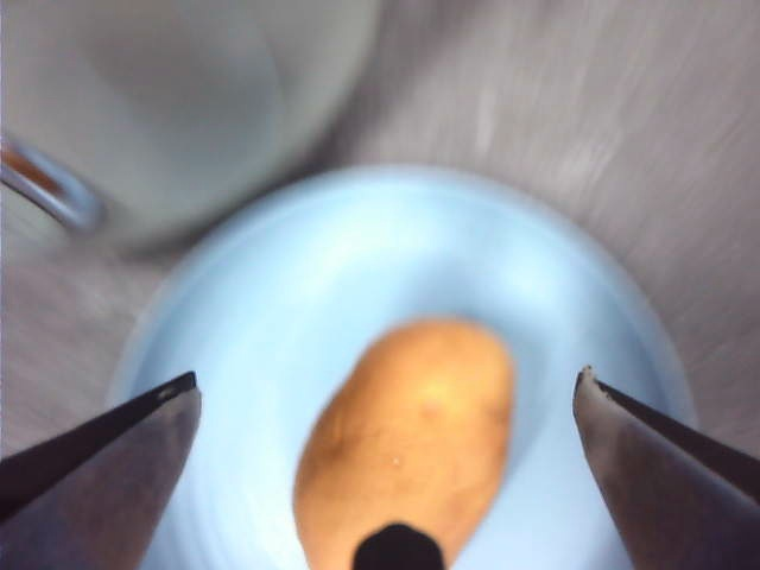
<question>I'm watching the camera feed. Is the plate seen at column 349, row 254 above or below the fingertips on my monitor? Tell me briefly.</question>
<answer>In the photo, the plate seen at column 349, row 254 is above the fingertips.</answer>
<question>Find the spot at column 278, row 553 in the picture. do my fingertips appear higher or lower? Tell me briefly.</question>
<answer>In the picture, the fingertips appear higher than the spot at column 278, row 553.</answer>
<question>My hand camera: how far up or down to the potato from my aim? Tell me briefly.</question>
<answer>That's 2.2 centimetres down, gripper frame.</answer>
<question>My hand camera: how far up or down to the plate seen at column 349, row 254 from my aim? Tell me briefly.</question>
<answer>That's 0.5 centimetres up, gripper frame.</answer>
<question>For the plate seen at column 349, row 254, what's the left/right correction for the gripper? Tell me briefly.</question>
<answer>That's 1.6 centimetres left.</answer>
